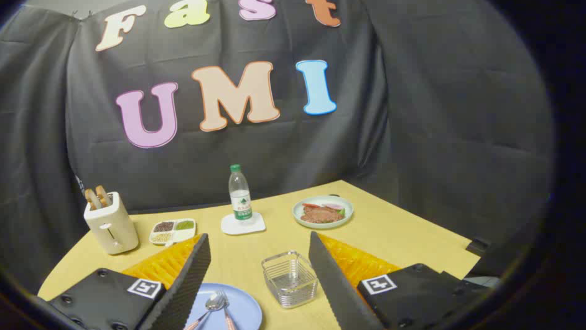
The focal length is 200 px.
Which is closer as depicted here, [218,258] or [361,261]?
[361,261]

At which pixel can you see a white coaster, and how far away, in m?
(239, 228), 0.593 m

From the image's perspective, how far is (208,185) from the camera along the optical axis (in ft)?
2.640

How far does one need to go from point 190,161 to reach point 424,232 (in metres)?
0.890

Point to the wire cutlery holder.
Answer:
(290,279)

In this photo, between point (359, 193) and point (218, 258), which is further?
point (359, 193)

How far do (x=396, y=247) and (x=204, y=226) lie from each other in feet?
1.942

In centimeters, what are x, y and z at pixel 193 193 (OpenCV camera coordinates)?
(-42.1, 14.4, 79.0)

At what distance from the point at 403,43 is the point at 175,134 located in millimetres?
1196

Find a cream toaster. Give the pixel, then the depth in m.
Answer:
(111, 225), 0.360 m

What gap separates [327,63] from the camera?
0.851 metres

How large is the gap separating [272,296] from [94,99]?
3.533 ft

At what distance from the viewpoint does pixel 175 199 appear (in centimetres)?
76.9

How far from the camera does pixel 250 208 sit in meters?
0.608

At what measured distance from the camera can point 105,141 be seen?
60.0cm

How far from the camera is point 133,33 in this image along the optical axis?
51.9 centimetres

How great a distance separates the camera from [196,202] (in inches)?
31.55

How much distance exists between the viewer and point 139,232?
0.531 metres

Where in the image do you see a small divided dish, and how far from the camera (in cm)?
(172, 231), 54.0 cm

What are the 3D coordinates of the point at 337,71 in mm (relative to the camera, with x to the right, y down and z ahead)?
(232, -512, 879)

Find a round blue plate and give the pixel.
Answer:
[248, 322]

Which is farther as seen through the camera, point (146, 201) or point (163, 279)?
point (146, 201)

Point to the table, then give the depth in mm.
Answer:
(419,241), 431 mm
